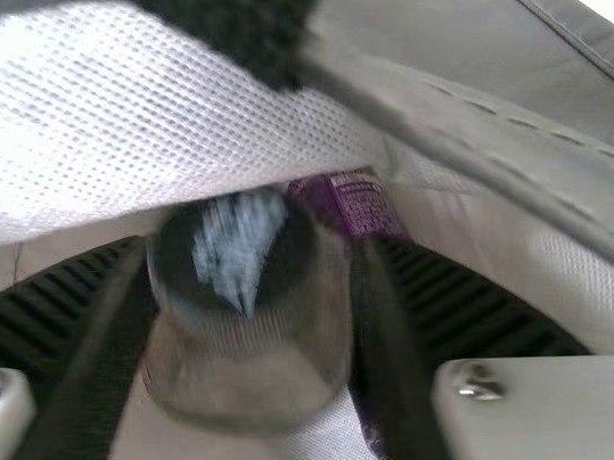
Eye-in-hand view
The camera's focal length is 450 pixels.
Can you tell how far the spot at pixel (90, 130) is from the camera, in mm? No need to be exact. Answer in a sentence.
The depth of the spot at pixel (90, 130) is 64mm.
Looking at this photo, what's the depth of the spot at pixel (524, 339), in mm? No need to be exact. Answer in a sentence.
Seen from the camera, the spot at pixel (524, 339) lies at a depth of 78mm.
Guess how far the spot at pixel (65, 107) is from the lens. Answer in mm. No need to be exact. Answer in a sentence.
The spot at pixel (65, 107) has a depth from the camera of 62mm.
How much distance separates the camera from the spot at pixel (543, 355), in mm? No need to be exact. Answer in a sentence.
In this image, the depth of the spot at pixel (543, 355) is roughly 75mm.
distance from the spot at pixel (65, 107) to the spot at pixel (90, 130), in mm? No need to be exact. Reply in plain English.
Straight-line distance, the spot at pixel (65, 107) to the spot at pixel (90, 130): 4mm.
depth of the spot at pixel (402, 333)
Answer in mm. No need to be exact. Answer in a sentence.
In this image, the depth of the spot at pixel (402, 333) is roughly 80mm.
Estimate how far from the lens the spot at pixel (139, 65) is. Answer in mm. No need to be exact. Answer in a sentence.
The z-distance from the camera to the spot at pixel (139, 65) is 62mm.
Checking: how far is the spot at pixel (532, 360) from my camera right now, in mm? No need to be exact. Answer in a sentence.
Seen from the camera, the spot at pixel (532, 360) lies at a depth of 69mm.
